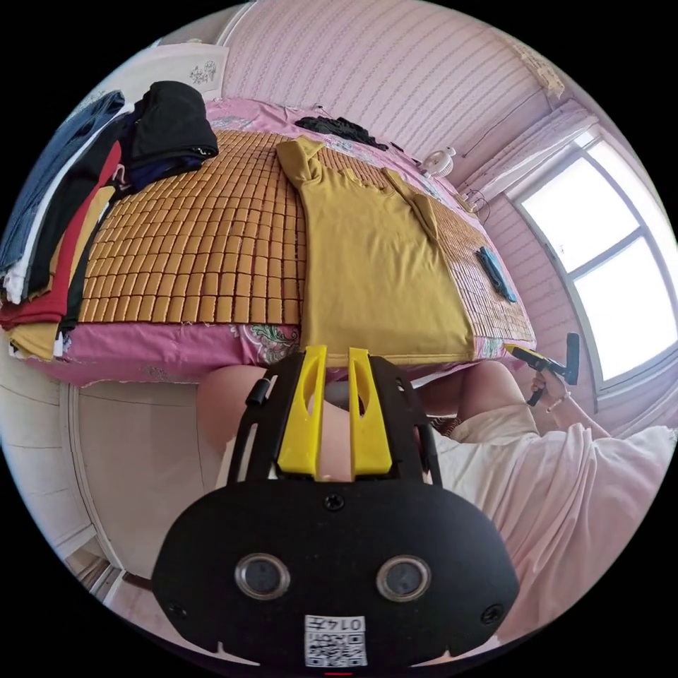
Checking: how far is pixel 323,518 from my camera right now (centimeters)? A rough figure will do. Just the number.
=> 4
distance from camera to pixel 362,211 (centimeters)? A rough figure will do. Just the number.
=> 46
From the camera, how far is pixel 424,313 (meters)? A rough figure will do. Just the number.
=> 0.42
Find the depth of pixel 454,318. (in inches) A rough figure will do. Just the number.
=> 18
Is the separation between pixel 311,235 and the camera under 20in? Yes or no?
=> yes
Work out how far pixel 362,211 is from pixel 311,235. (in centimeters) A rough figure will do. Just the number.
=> 21
